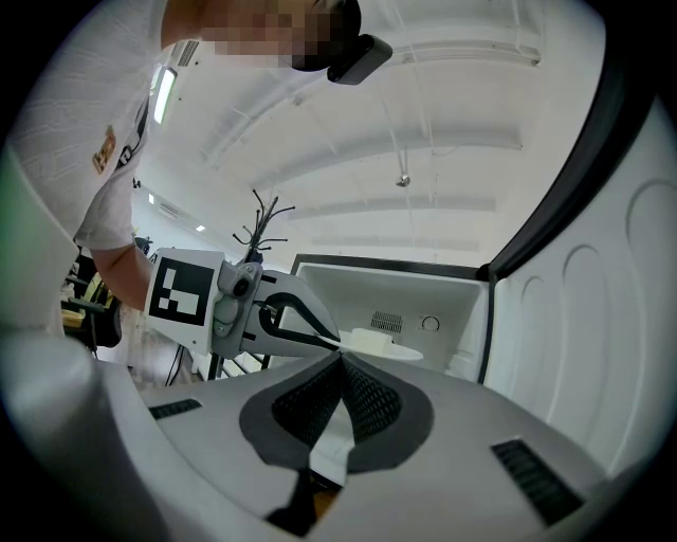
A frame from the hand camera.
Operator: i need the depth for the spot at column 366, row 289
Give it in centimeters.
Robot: Maybe 36 cm.
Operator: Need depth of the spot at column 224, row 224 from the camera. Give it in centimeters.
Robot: 478 cm or so.
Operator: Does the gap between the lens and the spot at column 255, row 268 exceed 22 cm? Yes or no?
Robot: No.
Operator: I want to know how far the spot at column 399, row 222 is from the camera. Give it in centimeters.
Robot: Estimated at 377 cm.
